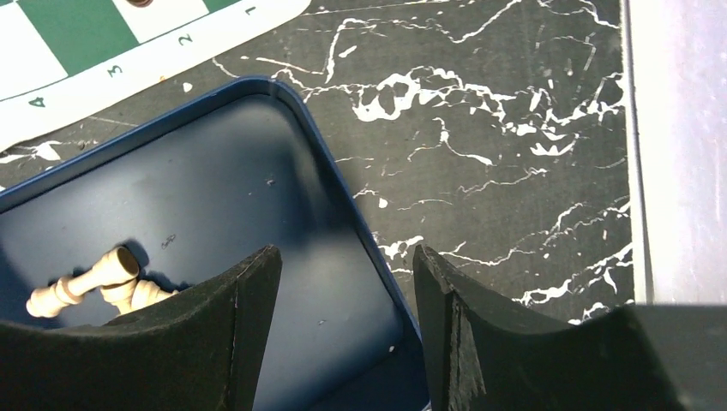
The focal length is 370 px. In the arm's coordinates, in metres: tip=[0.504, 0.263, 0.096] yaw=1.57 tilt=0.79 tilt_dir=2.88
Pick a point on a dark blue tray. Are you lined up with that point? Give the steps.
Dark blue tray: pixel (215, 183)
Where the gripper would land if lowered vertically: (316, 225)
Error right in the image ≈ -0.056 m
Error up in the image ≈ 0.026 m
Image right, in the arm's axes = (cos(yaw), sin(yaw)) = (cos(1.57), sin(1.57)) = (0.001, 1.000)
Image up, in the arm's axes = (-sin(yaw), cos(yaw)) = (-1.000, 0.001)
Move = error right × image right + error up × image up = -0.056 × (0.001, 1.000) + 0.026 × (-1.000, 0.001) = (-0.026, -0.056) m
Goal = tip + move = (0.504, 0.263) + (-0.026, -0.056) = (0.478, 0.207) m
Length of the move = √((-0.026)² + (-0.056)²) = 0.062 m
Lined up (within 0.02 m)? 0.062 ≥ 0.02, so no
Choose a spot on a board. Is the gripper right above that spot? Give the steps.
Board: pixel (89, 50)
Where the gripper would land if lowered vertically: (316, 225)
Error right in the image ≈ -0.110 m
Error up in the image ≈ 0.091 m
Image right, in the arm's axes = (cos(yaw), sin(yaw)) = (cos(1.57), sin(1.57)) = (0.001, 1.000)
Image up, in the arm's axes = (-sin(yaw), cos(yaw)) = (-1.000, 0.001)
Move = error right × image right + error up × image up = -0.110 × (0.001, 1.000) + 0.091 × (-1.000, 0.001) = (-0.091, -0.110) m
Goal = tip + move = (0.504, 0.263) + (-0.091, -0.110) = (0.413, 0.153) m
Length of the move = √((-0.091)² + (-0.110)²) = 0.143 m
Lined up (within 0.02 m)? 0.143 ≥ 0.02, so no
